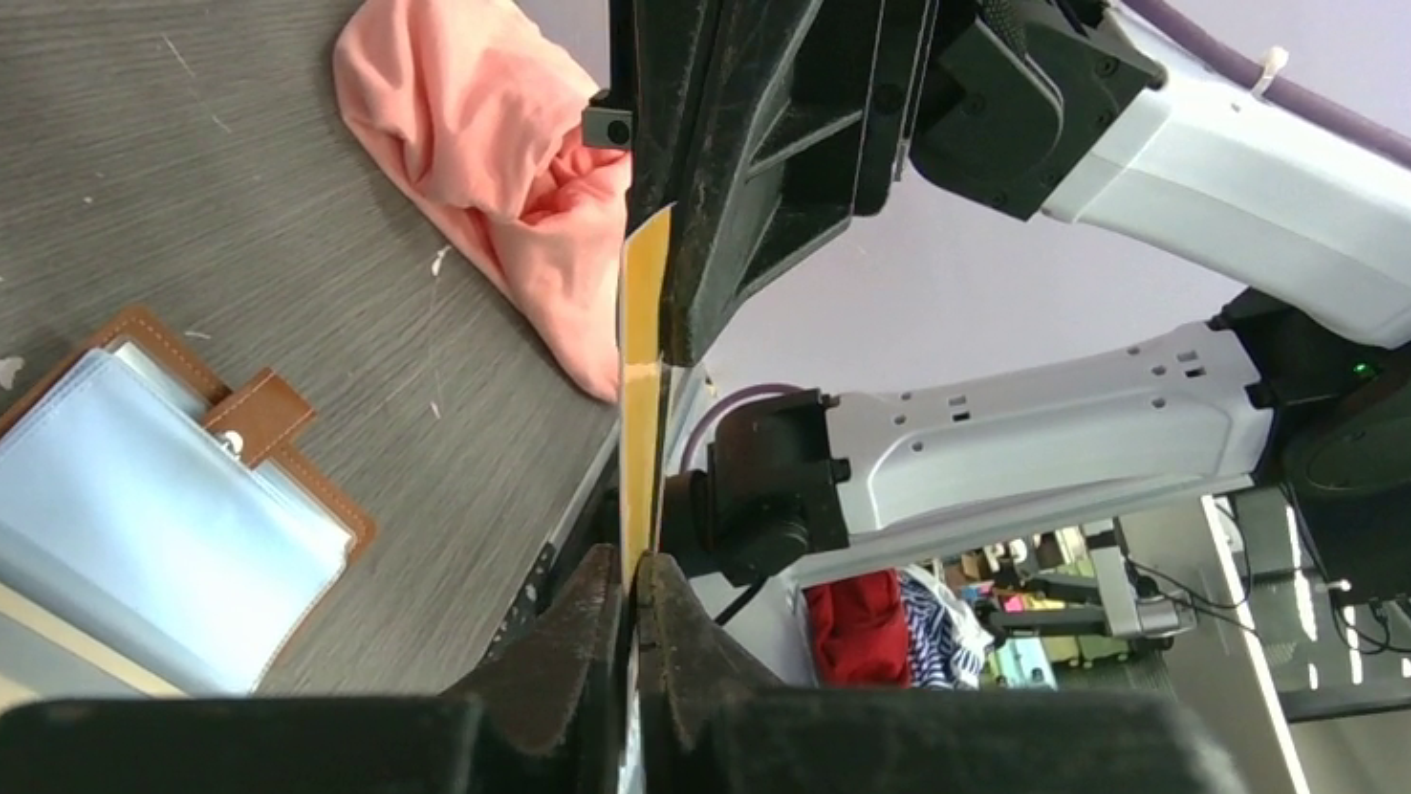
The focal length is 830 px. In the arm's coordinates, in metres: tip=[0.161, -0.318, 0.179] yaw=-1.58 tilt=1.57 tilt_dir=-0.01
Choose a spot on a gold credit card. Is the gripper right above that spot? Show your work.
Gold credit card: pixel (643, 393)
Going straight down, the gripper lands at: (74, 737)
Offset right in the picture ≈ -0.025 m (measured in the arm's xy plane; from this camera angle, the point appears right of the landing spot)
Offset up in the picture ≈ 0.013 m
Picture right, in the arm's axes = (cos(yaw), sin(yaw)) = (cos(-1.58), sin(-1.58)) = (-0.009, -1.000)
Picture up, in the arm's axes = (-sin(yaw), cos(yaw)) = (1.000, -0.009)
Move = offset right * picture right + offset up * picture up = -0.025 * (-0.009, -1.000) + 0.013 * (1.000, -0.009) = (0.013, 0.025) m
New position = tip + move = (0.161, -0.318) + (0.013, 0.025) = (0.174, -0.293) m
Length of the move = sqrt(0.013^2 + 0.025^2) = 0.028 m
Lined up (within 0.02 m)? 0.028 >= 0.02, so no
